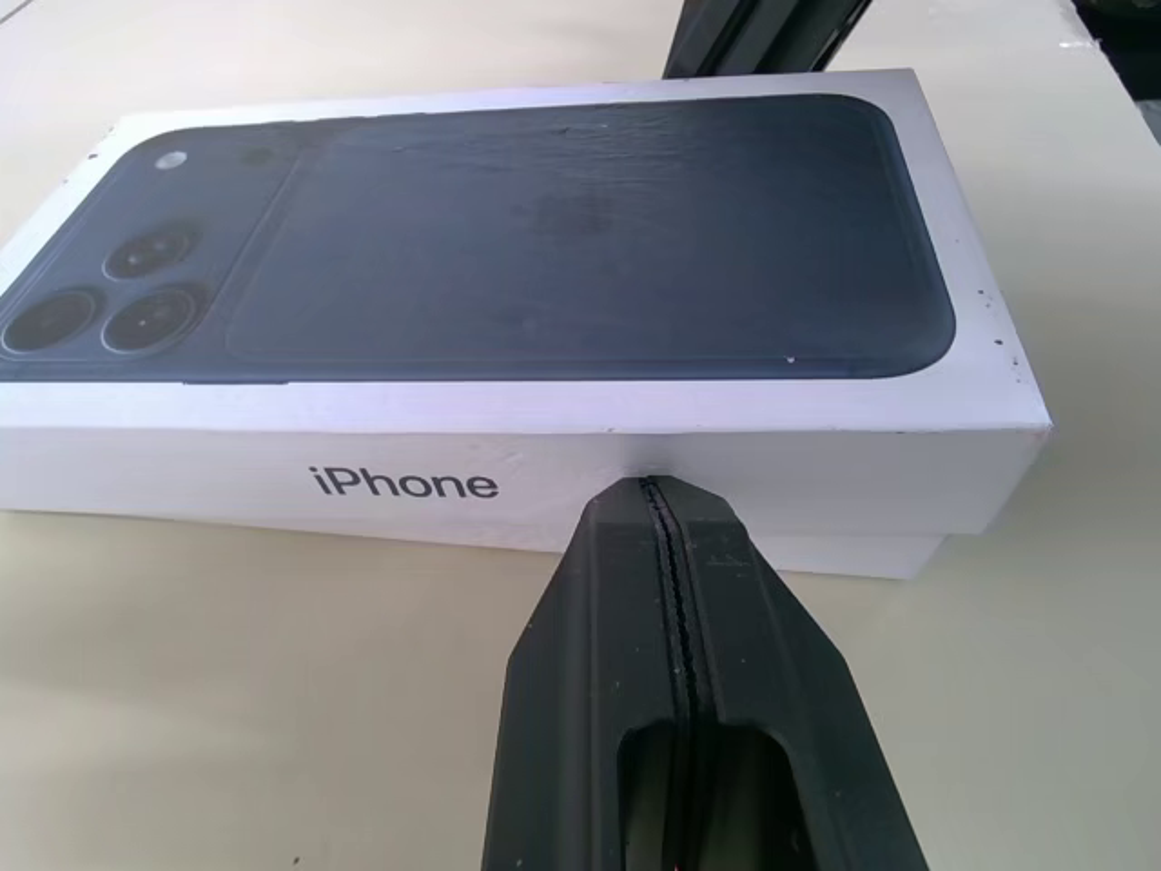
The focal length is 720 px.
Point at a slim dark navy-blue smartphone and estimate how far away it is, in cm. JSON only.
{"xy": [739, 236], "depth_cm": 11.3}
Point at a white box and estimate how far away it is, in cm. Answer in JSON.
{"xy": [848, 472], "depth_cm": 9.5}
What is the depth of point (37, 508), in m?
0.137
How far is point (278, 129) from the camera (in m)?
0.152
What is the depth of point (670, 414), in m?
0.092
